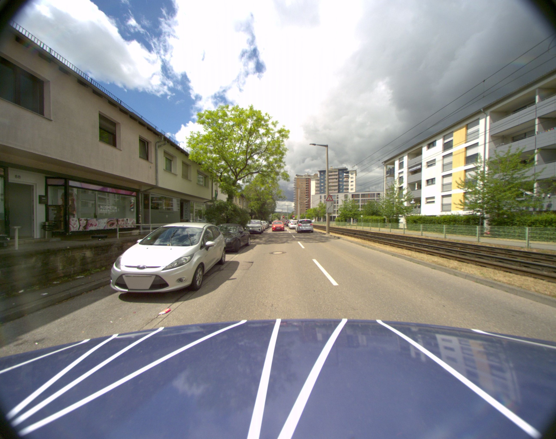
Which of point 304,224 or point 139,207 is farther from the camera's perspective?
point 304,224

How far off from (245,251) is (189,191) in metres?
9.28

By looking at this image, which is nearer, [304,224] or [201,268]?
[201,268]

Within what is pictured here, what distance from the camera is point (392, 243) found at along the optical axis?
14086 millimetres

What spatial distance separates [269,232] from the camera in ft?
85.0

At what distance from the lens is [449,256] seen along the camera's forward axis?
364 inches

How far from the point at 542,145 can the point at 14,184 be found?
33.6m

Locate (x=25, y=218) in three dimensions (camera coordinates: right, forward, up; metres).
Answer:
(-9.44, 7.27, 0.11)

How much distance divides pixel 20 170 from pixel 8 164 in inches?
19.1

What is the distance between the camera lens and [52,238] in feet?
24.4

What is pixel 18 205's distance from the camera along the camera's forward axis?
7.25m

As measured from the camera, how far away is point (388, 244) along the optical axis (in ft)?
41.1

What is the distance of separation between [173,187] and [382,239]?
54.3 feet

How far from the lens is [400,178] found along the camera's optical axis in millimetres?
36773

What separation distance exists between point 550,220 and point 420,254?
12137 mm

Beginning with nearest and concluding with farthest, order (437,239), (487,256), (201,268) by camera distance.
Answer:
(201,268), (487,256), (437,239)

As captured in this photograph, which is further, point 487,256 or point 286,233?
point 286,233

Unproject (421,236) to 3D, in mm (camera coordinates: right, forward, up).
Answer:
(12952, 17732, -1359)

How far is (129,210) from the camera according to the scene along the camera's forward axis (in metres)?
11.2

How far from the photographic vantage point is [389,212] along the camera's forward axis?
31.0m

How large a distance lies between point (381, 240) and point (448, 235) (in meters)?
7.53

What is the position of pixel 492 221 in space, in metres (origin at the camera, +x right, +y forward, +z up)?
(18.20, 16.64, -0.03)

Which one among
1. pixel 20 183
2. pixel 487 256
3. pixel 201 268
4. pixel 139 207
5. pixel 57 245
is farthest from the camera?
pixel 139 207
